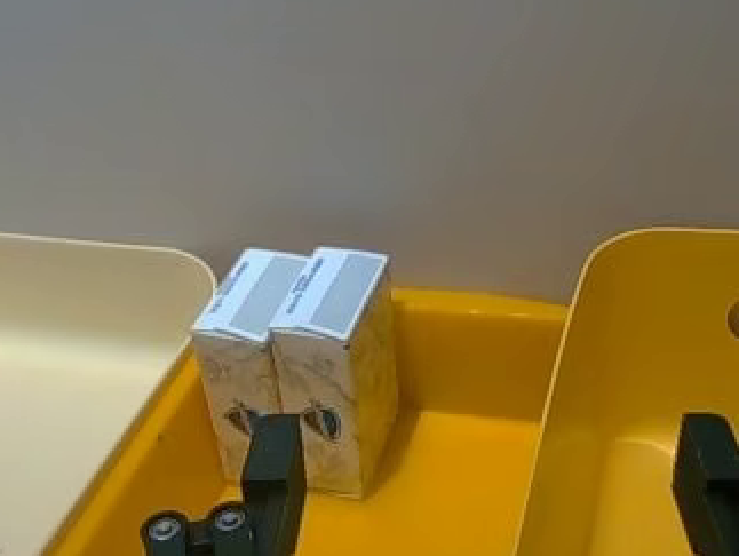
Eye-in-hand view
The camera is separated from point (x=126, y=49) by forty-two centimetres.
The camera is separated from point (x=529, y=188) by thirty-nine centimetres.
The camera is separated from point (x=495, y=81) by thirty-seven centimetres.
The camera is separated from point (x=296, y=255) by forty-two centimetres.
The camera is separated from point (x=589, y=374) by thirty-seven centimetres.
